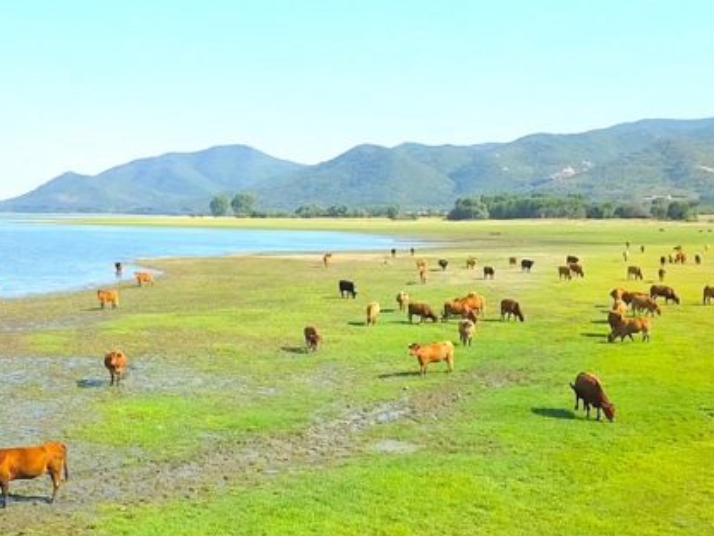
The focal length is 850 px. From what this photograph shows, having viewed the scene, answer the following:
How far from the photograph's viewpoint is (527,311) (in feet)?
130

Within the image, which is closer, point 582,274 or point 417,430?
point 417,430

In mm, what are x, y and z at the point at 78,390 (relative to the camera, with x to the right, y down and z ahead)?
(-7791, 3429, 23480)

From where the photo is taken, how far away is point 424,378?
25126mm

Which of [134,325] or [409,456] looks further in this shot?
[134,325]

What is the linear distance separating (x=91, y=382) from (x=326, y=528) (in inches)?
519

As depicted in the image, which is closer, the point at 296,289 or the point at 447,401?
the point at 447,401

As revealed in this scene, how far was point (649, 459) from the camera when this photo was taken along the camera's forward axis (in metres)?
17.3

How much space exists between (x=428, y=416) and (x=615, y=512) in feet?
22.4

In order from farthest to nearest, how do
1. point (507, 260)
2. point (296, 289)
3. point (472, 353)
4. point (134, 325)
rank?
1. point (507, 260)
2. point (296, 289)
3. point (134, 325)
4. point (472, 353)

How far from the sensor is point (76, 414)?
20.8 meters

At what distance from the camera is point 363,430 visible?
19.6 metres

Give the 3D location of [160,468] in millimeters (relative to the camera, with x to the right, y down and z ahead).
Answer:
(-3922, 3987, 16843)

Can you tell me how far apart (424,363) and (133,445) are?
10235 mm

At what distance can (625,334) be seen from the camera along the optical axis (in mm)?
30875

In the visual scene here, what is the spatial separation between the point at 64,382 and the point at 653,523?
17.0 m

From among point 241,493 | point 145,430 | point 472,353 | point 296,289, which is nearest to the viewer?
point 241,493

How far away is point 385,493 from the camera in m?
15.2

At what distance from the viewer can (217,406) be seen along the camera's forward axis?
2174cm

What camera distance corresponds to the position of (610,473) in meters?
16.5

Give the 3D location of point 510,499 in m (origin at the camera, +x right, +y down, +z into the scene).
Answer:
(2.67, 4.04, 15.06)

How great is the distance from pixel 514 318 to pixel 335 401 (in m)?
16.8

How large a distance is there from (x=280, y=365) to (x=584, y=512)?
1419 centimetres
